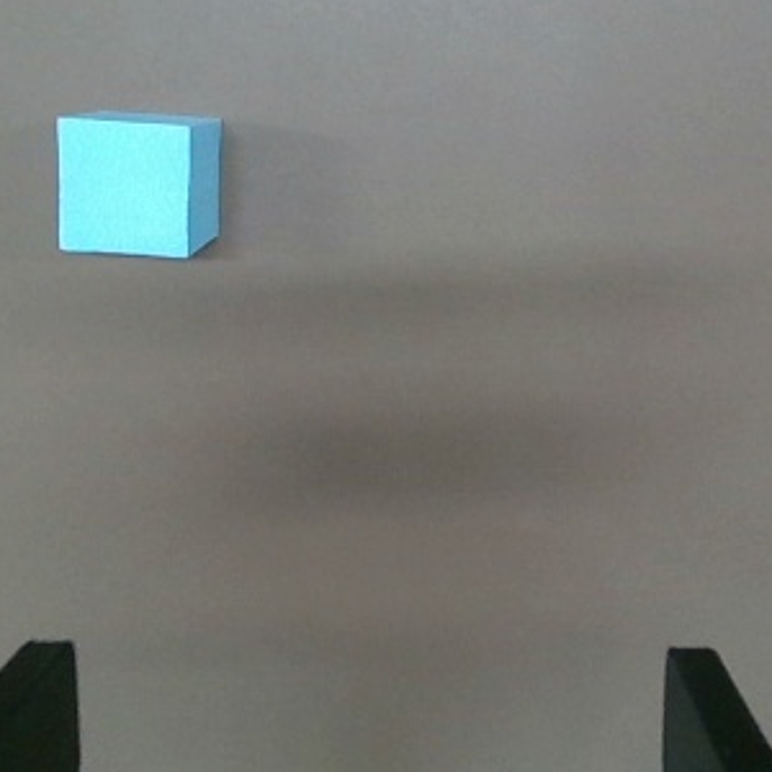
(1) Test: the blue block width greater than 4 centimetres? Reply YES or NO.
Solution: YES
